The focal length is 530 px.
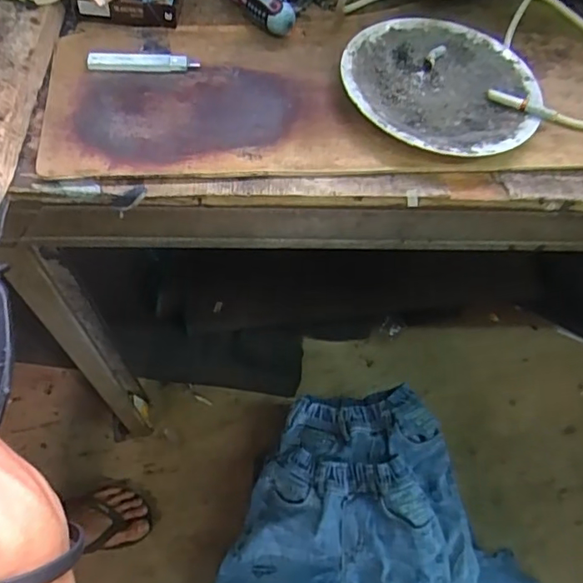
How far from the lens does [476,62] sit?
18.89 inches

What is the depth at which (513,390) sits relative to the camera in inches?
47.41

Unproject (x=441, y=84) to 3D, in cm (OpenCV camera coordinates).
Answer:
(13.5, -18.7, 46.3)

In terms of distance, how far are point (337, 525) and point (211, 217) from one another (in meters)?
0.623

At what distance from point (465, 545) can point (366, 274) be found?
49.3 cm

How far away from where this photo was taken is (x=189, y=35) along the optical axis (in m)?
0.465

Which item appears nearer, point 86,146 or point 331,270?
point 86,146

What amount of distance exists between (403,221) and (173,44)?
0.871ft

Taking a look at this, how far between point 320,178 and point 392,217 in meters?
0.082

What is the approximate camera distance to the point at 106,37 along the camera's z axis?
0.455m

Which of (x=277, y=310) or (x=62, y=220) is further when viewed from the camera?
(x=277, y=310)

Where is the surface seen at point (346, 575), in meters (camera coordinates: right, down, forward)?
(0.085, 0.446, 0.870)

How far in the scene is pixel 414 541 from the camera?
0.842 m

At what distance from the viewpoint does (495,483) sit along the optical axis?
3.638ft

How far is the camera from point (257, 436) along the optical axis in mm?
1111

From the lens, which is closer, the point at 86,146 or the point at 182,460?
the point at 86,146

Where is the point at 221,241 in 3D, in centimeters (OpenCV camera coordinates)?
(-6.3, -4.6, 46.7)

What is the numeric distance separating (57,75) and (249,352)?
0.784 m

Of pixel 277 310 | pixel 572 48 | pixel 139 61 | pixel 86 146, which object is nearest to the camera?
pixel 86 146

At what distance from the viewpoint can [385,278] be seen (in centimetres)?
107.5

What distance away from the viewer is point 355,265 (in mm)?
1047

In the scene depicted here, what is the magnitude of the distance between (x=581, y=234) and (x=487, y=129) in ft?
0.465

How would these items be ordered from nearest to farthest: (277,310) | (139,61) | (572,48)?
(139,61) → (572,48) → (277,310)
